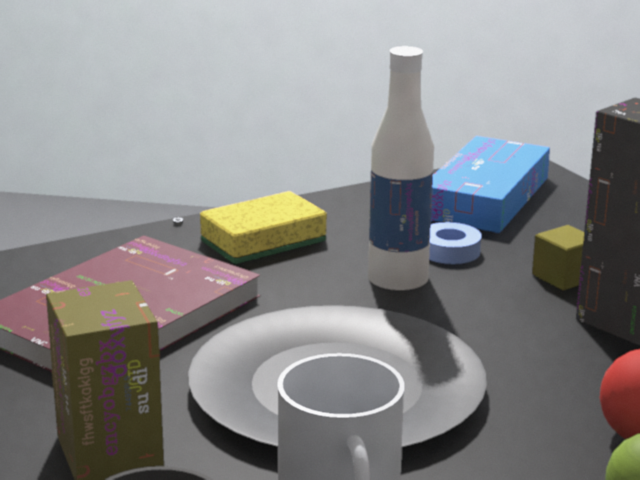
Tell me whether the box located at (x=488, y=183) is closer to the camera than point (x=600, y=209). Yes or no? No.
Next, the distance between point (x=372, y=314) and the bottle located at (x=401, y=181). Give it in m. 0.13
Tell me the distance from the viewpoint to the plate located at (x=292, y=335). Give it in m. 1.19
What's the depth of point (x=388, y=478) in this frame (m)? 0.92
Estimate the distance from the camera to the bottle located at (x=401, y=181). Give it in m. 1.25
How far from the box located at (x=488, y=183) is the cube located at (x=558, y=256) (m)? 0.19
